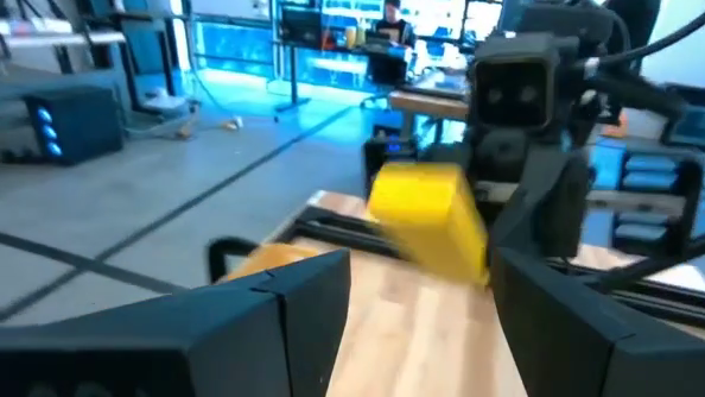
1. To center the yellow block @ column 423, row 208 on the gripper's axis, what sideways and vertical motion is required?
0.1 cm to the right; 1.6 cm up
